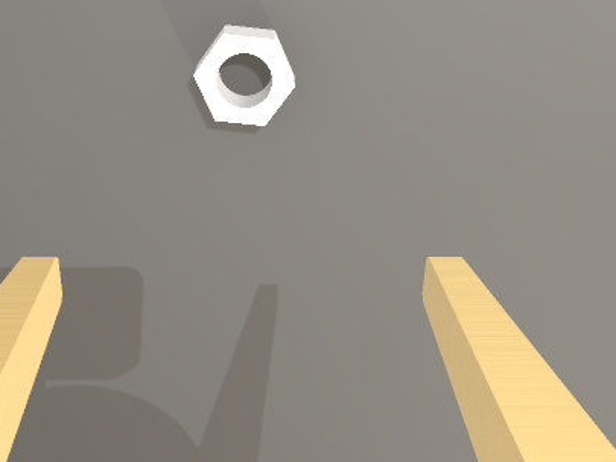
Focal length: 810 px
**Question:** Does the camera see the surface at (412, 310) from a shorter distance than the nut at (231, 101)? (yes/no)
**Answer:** no

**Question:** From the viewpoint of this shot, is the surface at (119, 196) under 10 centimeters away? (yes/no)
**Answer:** no

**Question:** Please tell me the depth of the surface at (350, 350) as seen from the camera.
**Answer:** approx. 36.4 centimeters

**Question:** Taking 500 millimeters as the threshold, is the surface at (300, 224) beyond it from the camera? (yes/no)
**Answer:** no

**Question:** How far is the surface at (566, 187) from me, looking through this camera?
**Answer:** approx. 33.5 centimeters

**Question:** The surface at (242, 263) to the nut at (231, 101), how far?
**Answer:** approx. 7.6 centimeters

